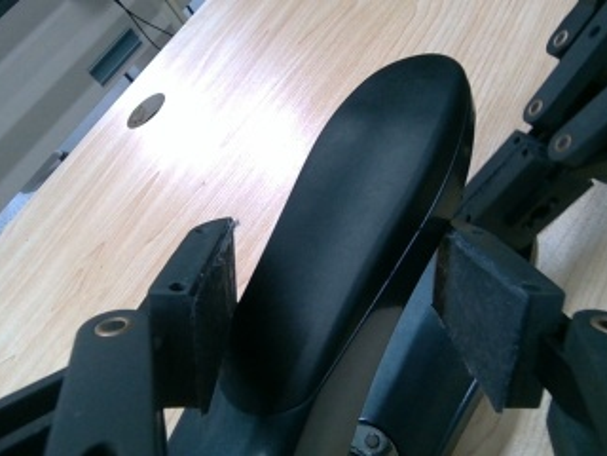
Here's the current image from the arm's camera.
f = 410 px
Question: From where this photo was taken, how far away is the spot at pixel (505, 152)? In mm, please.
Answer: Looks like 133 mm.

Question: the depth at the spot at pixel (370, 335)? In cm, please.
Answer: I'd say 8.2 cm.

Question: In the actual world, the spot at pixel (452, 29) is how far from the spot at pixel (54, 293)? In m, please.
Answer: Around 0.342 m, point to point.

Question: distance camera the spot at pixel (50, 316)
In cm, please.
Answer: The camera is 29.6 cm from the spot at pixel (50, 316).

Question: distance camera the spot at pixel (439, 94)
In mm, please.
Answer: It's roughly 86 mm from the lens.

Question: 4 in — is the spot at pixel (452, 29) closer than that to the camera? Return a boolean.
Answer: False

